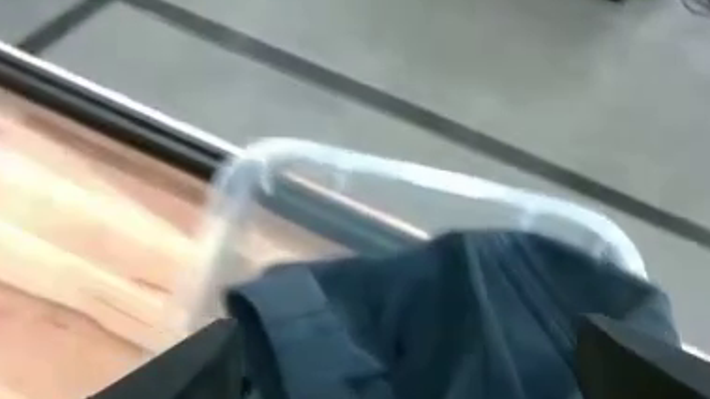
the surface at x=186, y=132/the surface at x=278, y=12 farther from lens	the surface at x=278, y=12
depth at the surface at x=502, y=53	2.16 meters
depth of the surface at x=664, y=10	2.52 meters
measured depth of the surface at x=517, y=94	2.03 meters
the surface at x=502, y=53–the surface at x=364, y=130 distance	0.65 meters
